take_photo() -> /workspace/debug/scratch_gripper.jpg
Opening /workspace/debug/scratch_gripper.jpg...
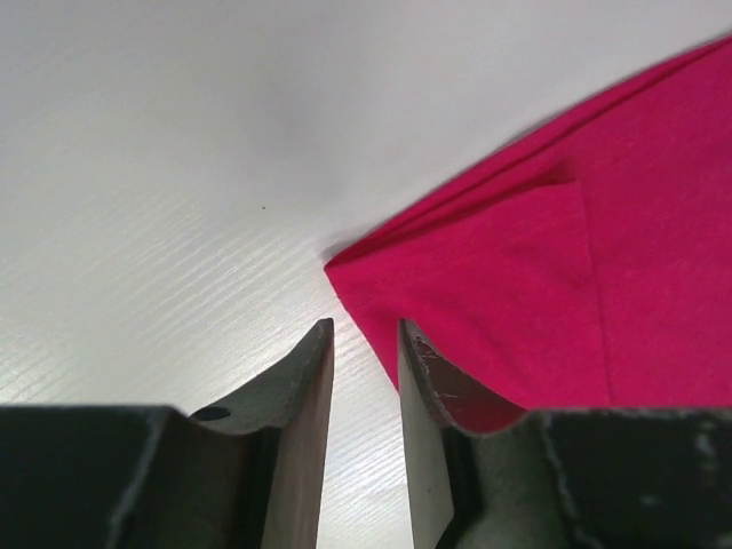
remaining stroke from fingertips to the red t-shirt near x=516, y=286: 5.7 centimeters
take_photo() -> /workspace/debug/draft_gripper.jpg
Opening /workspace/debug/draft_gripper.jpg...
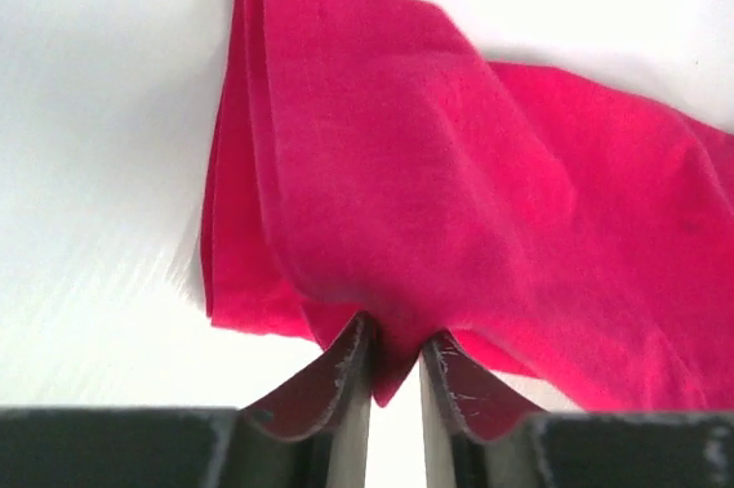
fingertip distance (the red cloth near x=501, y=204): 11.0 centimeters
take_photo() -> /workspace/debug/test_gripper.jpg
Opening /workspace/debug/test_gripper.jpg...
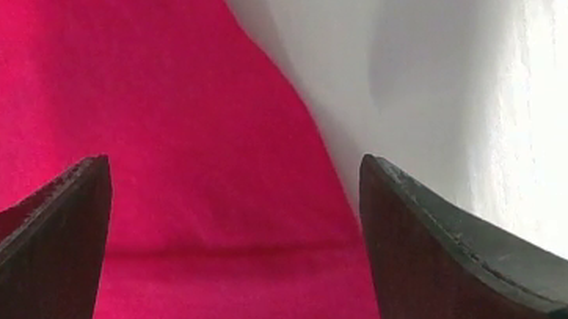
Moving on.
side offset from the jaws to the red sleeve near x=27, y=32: 6.2 centimeters to the left
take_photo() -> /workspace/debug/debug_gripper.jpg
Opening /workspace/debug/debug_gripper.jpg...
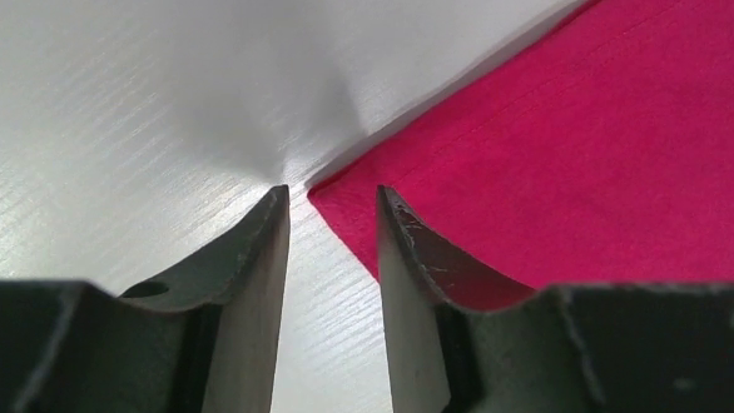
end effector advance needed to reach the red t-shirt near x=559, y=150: 2.2 centimeters
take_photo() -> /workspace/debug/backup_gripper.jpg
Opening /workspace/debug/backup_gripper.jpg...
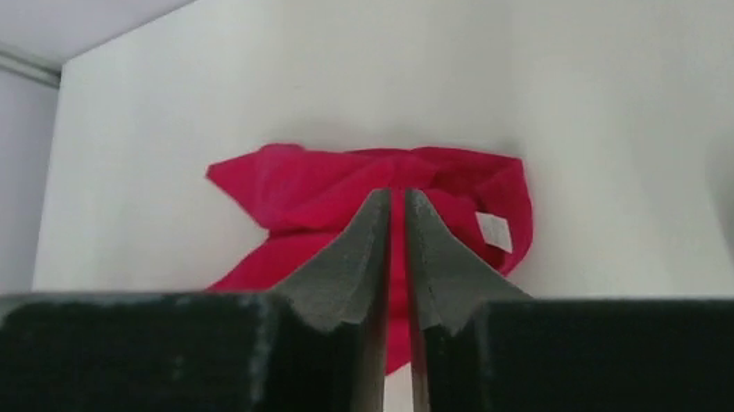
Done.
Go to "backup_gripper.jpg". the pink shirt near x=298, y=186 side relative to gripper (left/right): Left
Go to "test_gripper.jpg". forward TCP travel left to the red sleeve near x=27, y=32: 5.1 centimeters
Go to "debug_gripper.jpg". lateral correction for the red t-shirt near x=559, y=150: Right
